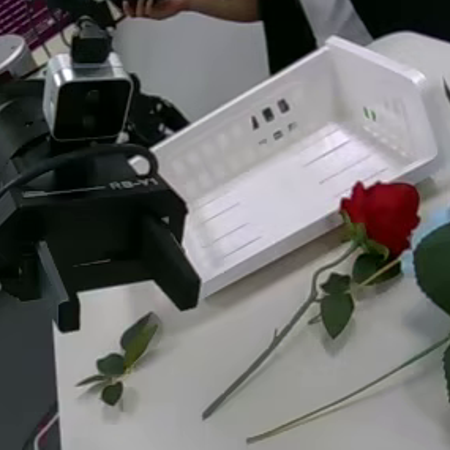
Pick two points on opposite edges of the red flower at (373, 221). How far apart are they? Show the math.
Physical span ≈ 6.8 cm
Edges: (349, 221), (419, 221)
Apparent span = 419 − 349 = 70 px
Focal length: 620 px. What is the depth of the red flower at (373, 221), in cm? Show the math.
Depth = focal length × physical span / apparent span = 620 × 6.8 / 70 = 60.2 cm
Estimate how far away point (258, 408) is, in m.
0.599
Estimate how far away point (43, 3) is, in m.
2.074
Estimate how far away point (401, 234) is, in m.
0.633
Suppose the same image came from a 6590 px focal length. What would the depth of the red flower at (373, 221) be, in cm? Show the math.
Depth = focal length × physical span / apparent span = 6590 × 6.8 / 70 = 640.2 cm
